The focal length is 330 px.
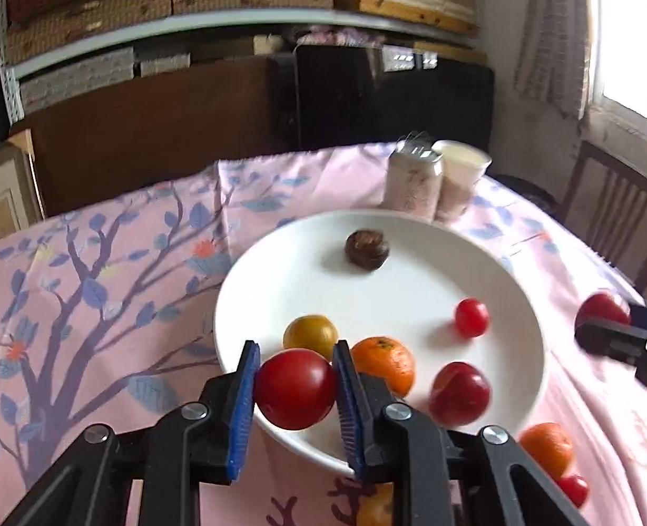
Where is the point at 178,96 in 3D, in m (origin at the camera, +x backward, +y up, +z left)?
(-0.810, 0.505, 0.421)

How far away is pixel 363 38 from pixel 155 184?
0.963m

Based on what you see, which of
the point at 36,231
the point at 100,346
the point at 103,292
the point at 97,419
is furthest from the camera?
the point at 36,231

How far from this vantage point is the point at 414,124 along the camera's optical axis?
1.134m

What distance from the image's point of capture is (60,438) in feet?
0.479

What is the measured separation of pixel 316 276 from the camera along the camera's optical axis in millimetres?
287

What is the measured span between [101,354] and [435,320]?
0.274 m

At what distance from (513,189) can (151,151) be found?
1.419m

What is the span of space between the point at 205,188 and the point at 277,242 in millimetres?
182

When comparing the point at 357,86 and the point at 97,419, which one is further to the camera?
the point at 357,86

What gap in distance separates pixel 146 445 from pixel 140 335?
0.197 meters

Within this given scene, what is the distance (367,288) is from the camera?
0.282 meters

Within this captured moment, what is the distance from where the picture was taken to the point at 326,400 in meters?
0.101

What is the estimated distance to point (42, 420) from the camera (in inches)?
5.94

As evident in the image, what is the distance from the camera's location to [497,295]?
10.35 inches

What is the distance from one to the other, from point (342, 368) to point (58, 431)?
0.216m

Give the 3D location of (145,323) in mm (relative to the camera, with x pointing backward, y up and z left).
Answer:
(-242, -51, 149)

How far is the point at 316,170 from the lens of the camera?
1.555 feet

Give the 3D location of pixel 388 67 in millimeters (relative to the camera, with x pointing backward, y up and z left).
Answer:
(-969, 677, -238)

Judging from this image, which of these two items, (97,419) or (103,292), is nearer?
(97,419)

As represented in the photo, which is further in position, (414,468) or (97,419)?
(97,419)

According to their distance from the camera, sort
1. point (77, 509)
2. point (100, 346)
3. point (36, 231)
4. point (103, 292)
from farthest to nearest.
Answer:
1. point (36, 231)
2. point (103, 292)
3. point (100, 346)
4. point (77, 509)

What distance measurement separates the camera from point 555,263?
0.318 m
